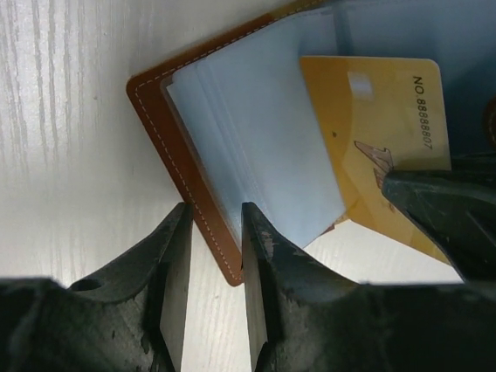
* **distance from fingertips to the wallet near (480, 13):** 0.104m.
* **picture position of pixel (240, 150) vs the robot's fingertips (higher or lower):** Higher.
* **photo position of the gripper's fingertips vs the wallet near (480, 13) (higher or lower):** Lower.
